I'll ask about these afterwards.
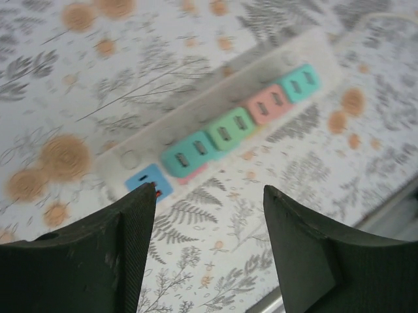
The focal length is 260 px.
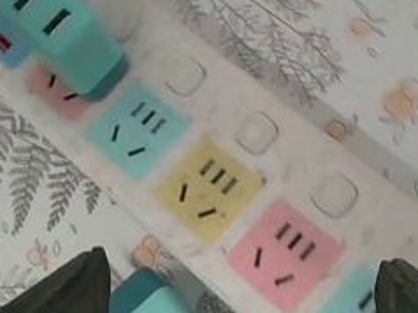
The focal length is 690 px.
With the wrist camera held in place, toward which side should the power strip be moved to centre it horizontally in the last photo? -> left
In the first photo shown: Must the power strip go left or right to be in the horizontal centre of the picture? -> right
